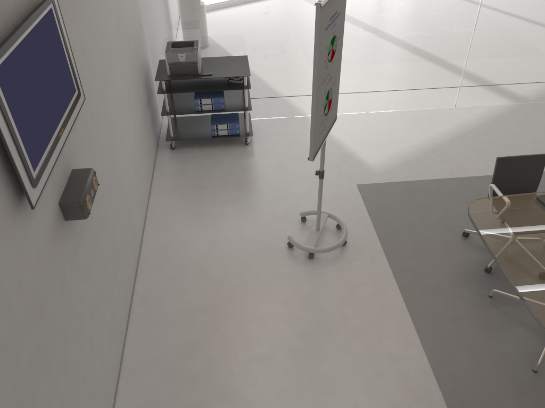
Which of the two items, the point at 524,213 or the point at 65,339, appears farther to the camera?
the point at 524,213

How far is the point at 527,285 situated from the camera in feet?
9.18

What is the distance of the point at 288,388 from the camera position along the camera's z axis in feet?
10.1

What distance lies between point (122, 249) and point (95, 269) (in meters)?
0.67

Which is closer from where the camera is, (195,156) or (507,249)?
(507,249)

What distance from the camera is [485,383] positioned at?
3.09 meters

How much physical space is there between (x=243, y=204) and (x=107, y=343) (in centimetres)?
199

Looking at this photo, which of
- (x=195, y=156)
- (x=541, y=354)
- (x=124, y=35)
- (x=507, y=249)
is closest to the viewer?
(x=507, y=249)

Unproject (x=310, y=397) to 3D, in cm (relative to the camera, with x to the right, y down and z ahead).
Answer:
(24, 124, 303)

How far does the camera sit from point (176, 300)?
3668 millimetres

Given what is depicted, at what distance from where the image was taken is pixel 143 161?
4.56 metres

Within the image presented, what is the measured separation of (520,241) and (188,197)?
2.95 meters

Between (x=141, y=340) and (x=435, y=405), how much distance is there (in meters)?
2.03

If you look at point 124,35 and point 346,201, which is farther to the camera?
point 346,201

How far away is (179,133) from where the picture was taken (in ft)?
17.8

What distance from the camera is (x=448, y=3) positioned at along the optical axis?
208 inches

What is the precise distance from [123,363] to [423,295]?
7.45 feet

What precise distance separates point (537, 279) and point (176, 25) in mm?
4233

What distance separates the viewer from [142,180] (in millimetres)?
4442

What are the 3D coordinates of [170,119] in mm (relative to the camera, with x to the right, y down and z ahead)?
(-1121, -923, 5163)

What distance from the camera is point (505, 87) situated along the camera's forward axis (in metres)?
6.01

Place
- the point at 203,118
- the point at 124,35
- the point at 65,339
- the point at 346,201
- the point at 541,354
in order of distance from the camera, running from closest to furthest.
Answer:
the point at 65,339 < the point at 541,354 < the point at 124,35 < the point at 346,201 < the point at 203,118

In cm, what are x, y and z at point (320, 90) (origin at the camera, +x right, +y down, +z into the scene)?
(31, -74, 307)
